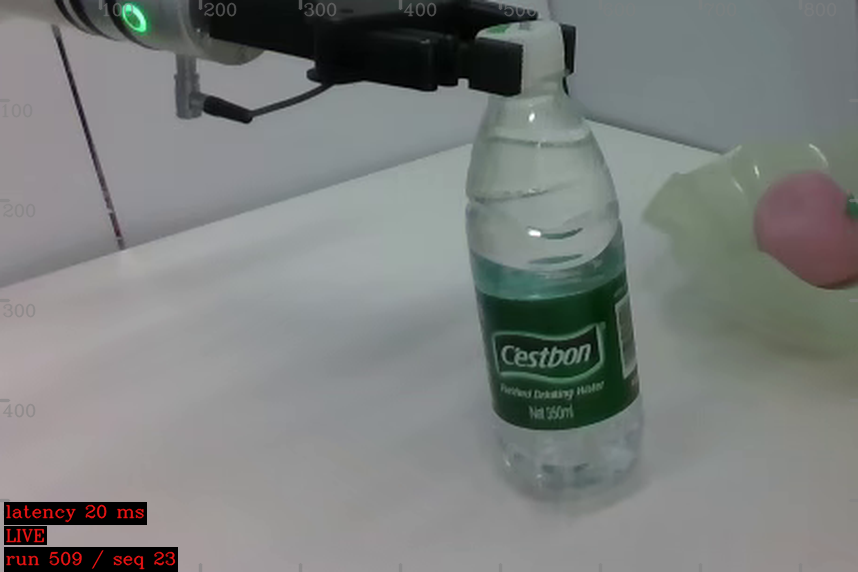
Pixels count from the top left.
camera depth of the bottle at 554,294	41.9 cm.
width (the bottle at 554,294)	5.8 cm.
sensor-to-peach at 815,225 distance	57.9 cm.
